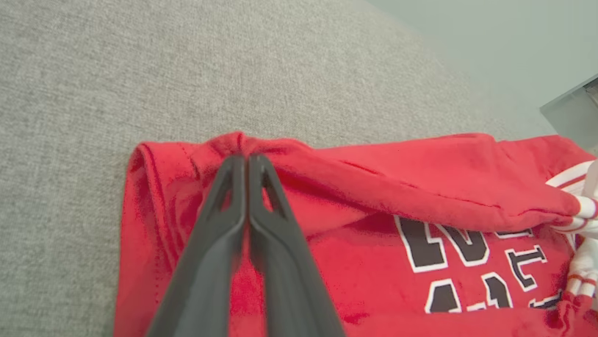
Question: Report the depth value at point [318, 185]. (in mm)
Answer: 146 mm.

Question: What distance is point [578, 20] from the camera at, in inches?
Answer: 37.1 in.

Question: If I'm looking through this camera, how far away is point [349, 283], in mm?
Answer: 166 mm.

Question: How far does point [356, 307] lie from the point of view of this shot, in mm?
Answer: 162 mm.

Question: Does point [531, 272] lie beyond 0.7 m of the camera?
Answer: No.

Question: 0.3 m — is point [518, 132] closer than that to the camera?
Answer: No.

